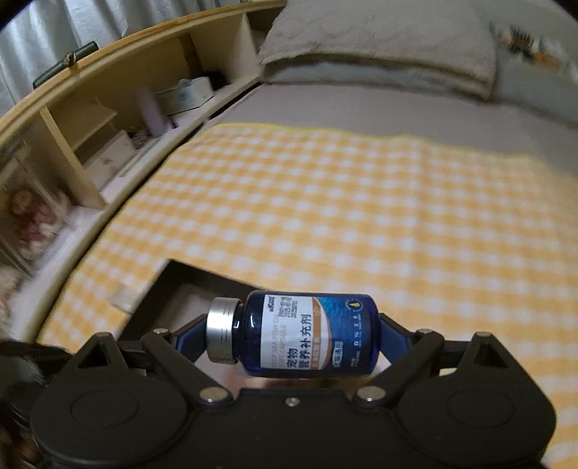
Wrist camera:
From this vantage point, how far off is the surface at (116, 71)?
~518 millimeters
For this image, is the surface at (469, 261) less than 400 millimeters away from the camera?
Yes
The surface at (195, 92) vs the surface at (303, 171): is the first one nearer the camera?
No
Work out how far the surface at (237, 125) is from the camera's viewpoint.
~571 millimeters
Which one's further back, the surface at (291, 271) or the surface at (242, 114)?
The surface at (242, 114)
